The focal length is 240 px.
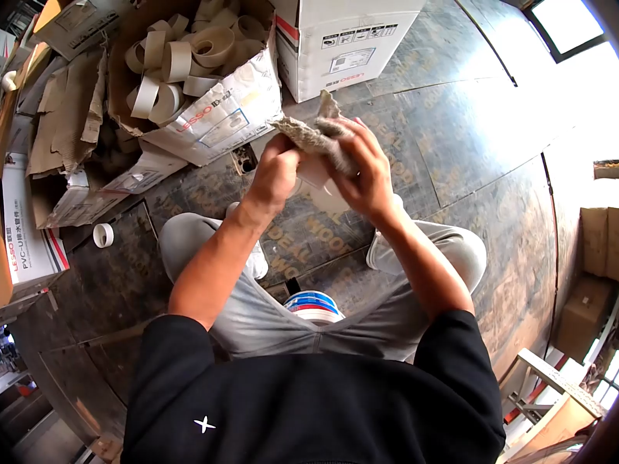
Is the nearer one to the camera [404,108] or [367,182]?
[367,182]

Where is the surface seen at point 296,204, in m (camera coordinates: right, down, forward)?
(-0.046, -0.096, 0.825)

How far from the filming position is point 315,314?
1.986 feet

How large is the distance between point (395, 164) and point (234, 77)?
632mm

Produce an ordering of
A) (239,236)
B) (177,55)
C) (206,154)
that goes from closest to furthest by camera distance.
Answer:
(239,236) → (177,55) → (206,154)

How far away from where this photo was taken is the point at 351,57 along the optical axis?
1.807 feet

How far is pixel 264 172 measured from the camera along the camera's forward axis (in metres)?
0.281

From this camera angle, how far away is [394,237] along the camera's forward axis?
0.336 metres

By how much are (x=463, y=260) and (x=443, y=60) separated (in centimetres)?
101.7

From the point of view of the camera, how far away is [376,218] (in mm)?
329

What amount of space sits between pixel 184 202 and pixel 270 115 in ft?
1.453

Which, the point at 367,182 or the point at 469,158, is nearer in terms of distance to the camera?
the point at 367,182

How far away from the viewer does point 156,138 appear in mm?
439

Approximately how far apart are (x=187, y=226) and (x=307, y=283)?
1.865 feet

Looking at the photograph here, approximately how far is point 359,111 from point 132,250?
3.496 ft

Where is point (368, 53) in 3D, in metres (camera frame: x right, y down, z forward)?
(0.188, -0.537, 0.553)

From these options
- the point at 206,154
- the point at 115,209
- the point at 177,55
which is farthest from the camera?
the point at 115,209

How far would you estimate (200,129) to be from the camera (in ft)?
1.650

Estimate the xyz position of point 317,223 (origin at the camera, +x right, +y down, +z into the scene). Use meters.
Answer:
(0.028, -0.029, 0.833)

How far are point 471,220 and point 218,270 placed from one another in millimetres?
986

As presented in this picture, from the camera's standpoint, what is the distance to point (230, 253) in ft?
0.996

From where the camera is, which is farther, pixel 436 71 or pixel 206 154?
pixel 436 71

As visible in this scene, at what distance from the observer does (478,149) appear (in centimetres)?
80.9
